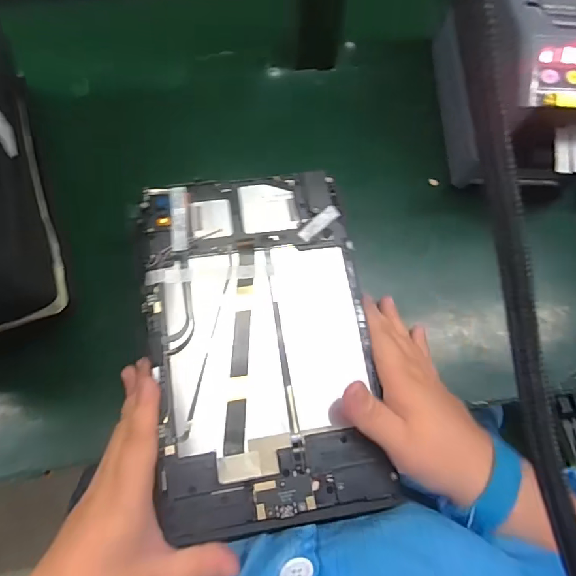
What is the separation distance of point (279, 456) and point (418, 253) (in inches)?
8.37

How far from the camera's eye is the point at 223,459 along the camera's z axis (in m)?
0.27

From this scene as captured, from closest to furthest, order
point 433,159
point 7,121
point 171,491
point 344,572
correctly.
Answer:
point 344,572 → point 171,491 → point 7,121 → point 433,159

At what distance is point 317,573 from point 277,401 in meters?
0.10

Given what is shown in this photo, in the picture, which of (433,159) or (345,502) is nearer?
(345,502)

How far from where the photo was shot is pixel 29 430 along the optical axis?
1.063ft

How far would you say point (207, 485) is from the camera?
0.860 ft

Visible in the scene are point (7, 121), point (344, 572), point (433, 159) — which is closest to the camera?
point (344, 572)

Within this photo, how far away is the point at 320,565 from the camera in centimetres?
23.4

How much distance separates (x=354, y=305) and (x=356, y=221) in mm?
114

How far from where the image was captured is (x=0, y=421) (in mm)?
325

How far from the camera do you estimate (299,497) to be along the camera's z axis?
0.26 meters

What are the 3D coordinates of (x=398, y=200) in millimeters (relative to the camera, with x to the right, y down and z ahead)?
(103, -81, 398)

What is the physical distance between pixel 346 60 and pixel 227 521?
1.426ft

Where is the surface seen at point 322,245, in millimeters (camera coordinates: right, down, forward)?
(26, -32, 320)

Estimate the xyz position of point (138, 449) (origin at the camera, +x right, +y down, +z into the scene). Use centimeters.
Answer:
(-8.7, 9.4, 25.0)

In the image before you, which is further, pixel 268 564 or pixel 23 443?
pixel 23 443

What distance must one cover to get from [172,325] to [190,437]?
0.07 m

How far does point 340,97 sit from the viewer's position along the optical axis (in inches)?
17.65

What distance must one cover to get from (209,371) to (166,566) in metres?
0.11

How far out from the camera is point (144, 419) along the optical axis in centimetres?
25.9

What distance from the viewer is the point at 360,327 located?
30.5 cm

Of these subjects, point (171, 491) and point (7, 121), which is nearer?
point (171, 491)
